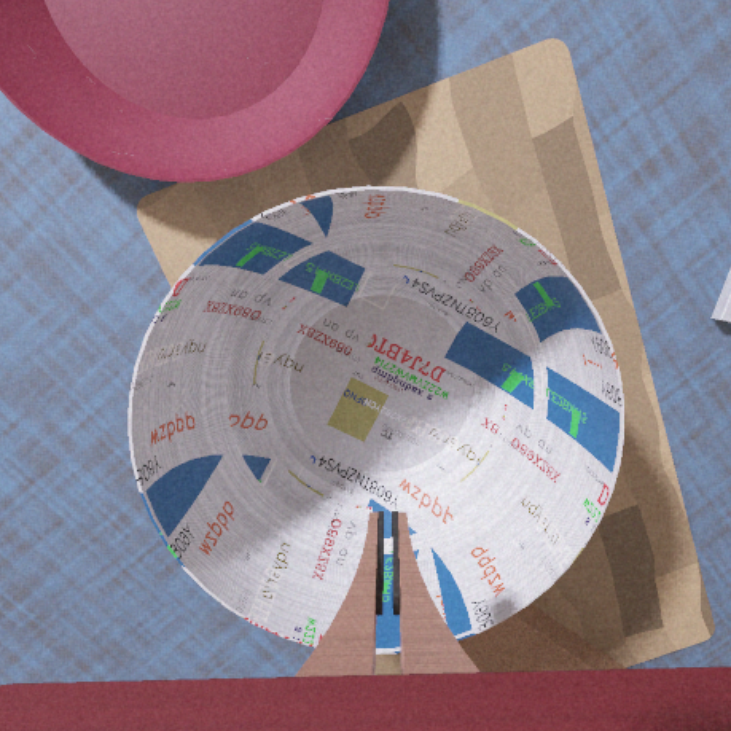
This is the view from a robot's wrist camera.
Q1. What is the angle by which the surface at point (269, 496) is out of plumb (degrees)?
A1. 36

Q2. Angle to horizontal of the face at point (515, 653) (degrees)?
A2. 0

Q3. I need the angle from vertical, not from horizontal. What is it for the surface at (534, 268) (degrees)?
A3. 9

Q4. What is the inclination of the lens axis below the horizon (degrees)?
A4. 77

